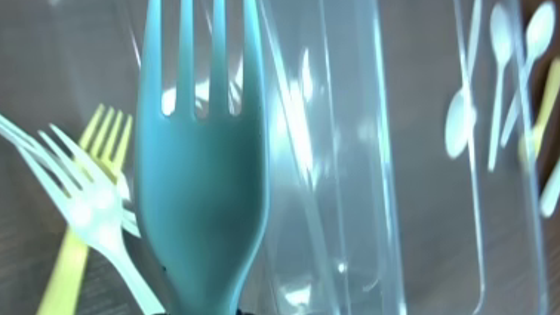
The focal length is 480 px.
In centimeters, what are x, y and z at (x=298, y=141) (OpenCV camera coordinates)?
(1.1, -1.0, 31.6)

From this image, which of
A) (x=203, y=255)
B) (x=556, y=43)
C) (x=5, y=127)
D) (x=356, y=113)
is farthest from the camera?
(x=556, y=43)

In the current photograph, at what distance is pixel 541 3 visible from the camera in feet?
1.830

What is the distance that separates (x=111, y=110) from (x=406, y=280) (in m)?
0.252

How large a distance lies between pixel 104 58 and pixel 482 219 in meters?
0.351

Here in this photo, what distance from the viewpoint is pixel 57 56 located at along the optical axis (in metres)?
0.222

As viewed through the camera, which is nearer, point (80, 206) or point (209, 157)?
point (209, 157)

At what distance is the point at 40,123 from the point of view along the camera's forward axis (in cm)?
21.4

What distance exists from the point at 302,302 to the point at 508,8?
0.372 m

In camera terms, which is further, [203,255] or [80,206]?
[80,206]

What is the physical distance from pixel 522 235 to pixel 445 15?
0.218 m

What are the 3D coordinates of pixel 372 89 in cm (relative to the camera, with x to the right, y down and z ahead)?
(6.6, -5.0, 36.8)

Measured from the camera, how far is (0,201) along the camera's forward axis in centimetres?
19.9

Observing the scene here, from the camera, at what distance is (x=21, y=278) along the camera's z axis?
7.93 inches

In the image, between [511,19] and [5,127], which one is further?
[511,19]

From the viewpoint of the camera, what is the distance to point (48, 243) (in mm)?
211

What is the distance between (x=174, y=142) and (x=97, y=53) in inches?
6.51

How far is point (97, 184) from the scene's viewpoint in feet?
0.751

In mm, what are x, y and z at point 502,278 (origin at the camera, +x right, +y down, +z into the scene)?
(196, 109, 458)

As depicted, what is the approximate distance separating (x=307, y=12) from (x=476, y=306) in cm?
28.3

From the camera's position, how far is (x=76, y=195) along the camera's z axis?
0.727 feet

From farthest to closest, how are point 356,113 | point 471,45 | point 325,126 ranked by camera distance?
point 471,45 → point 356,113 → point 325,126

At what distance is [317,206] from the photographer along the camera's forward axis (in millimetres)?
322
